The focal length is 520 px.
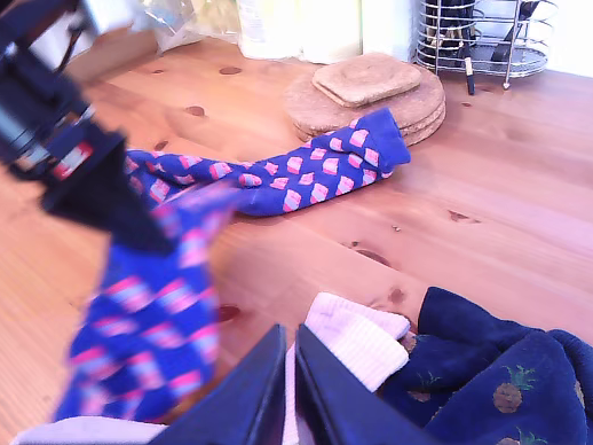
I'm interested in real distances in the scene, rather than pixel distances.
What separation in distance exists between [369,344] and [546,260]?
0.594 ft

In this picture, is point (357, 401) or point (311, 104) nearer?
point (357, 401)

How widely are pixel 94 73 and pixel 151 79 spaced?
10.8 cm

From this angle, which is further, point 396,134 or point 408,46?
point 408,46

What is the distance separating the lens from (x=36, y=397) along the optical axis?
352mm

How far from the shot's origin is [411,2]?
0.670m

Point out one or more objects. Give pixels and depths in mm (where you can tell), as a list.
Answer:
- wire basket (481,23)
- navy socks (513,380): 279 mm
- round cork mats (321,110): 582 mm
- wooden table (504,184): 494 mm

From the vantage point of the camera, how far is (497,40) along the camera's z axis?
64.8 cm

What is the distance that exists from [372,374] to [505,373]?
72 millimetres

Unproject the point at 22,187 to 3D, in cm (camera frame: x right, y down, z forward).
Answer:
(-30.7, -3.9, 57.4)

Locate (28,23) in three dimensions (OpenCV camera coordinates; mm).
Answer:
(-140, -104, 270)

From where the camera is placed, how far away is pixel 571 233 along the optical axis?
0.433 meters

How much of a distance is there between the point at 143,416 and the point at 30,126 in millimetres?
178

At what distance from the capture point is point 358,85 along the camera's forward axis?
580 millimetres

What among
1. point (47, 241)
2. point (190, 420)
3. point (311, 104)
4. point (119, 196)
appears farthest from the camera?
point (311, 104)

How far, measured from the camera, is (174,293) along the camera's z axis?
32.0 cm

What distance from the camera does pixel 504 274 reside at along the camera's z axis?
40.3cm

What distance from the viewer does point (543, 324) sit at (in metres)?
0.363
